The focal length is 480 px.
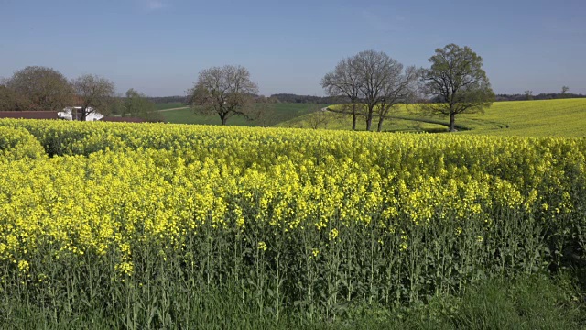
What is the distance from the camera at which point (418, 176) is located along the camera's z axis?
8539mm

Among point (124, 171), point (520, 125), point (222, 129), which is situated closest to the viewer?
point (124, 171)

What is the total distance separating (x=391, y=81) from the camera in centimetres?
6438

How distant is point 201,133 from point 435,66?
47.6m

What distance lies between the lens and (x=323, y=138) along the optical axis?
20.8m

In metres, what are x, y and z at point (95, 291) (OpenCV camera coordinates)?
(-2.24, 1.43, 5.39)

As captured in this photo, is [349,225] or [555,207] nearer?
[349,225]

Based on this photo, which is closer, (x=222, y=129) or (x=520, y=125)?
(x=222, y=129)

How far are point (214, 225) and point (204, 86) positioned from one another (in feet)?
214

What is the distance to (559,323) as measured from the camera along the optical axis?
5.77 metres

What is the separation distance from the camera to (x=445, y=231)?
6914 mm

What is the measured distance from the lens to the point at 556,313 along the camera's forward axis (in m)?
6.07

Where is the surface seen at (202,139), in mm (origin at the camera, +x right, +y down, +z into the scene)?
(-4023, -1123, 21219)

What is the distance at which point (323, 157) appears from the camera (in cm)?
1321

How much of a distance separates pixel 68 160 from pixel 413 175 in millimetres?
8653

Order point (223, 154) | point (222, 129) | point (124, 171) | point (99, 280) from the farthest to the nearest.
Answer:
point (222, 129)
point (223, 154)
point (124, 171)
point (99, 280)

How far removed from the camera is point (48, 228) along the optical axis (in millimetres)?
5695

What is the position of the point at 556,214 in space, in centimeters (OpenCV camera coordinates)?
(462, 88, 835)

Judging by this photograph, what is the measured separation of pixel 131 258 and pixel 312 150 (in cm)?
966

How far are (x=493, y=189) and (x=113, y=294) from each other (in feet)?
20.3

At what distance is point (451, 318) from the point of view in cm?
597

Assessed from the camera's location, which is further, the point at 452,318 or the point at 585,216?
the point at 585,216

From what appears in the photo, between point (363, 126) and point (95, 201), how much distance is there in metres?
65.8
